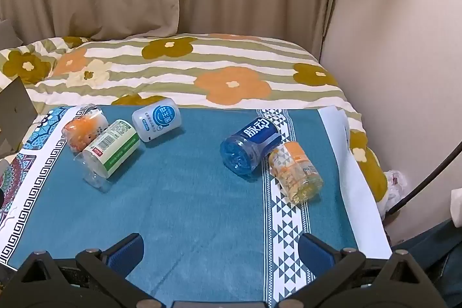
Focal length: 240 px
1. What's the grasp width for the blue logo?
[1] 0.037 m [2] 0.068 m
1
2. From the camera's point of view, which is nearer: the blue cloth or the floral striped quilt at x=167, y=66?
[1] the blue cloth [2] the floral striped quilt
1
